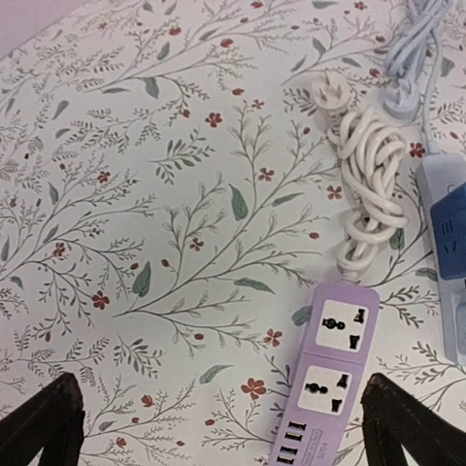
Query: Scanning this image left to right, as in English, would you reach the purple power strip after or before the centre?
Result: after
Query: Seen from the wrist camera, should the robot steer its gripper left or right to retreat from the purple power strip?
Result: left
